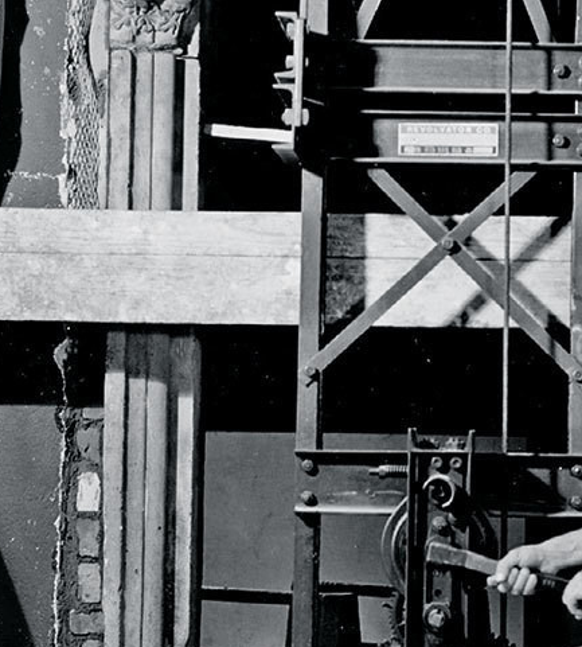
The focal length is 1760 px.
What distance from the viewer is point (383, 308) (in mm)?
4654

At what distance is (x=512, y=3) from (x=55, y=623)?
2335 mm

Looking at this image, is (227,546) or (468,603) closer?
(468,603)

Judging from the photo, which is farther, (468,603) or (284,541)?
(284,541)

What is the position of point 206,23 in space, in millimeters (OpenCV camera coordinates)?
(-261, -915, 5364)

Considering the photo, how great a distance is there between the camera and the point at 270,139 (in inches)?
206

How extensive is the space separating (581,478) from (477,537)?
36 centimetres

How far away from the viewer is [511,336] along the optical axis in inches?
213

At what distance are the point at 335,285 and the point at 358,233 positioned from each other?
154 millimetres

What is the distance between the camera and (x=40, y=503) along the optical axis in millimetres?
5634

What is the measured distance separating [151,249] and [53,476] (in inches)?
39.7

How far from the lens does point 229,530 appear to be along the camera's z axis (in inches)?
225

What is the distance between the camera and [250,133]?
5.26 meters

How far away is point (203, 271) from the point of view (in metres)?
4.95

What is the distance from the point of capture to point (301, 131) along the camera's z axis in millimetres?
4523

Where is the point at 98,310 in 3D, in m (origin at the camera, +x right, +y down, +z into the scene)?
(-0.53, -0.04, 5.00)

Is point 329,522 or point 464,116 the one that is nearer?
point 464,116

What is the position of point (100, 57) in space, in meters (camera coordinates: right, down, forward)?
(-0.58, -0.81, 5.40)

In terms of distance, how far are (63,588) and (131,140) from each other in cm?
139

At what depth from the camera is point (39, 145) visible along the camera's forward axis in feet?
18.3

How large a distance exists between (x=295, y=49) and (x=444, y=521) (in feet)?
4.07
